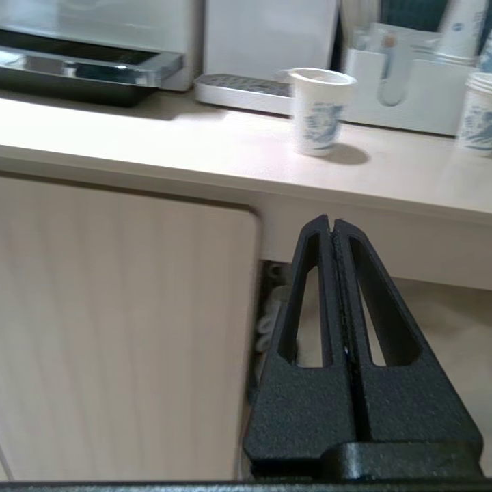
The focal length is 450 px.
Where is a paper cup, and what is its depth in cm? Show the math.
Pixel: (321, 86)
Edges: (321, 69), (321, 155)
Size in the image = 155 − 69 = 86 px
True size ≈ 10.4 cm
Distance from the camera = focal length × true size / size in the image = 450 × 10.4 / 86 = 54.4 cm
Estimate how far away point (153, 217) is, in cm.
49.7
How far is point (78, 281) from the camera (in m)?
0.552
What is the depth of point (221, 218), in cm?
49.5
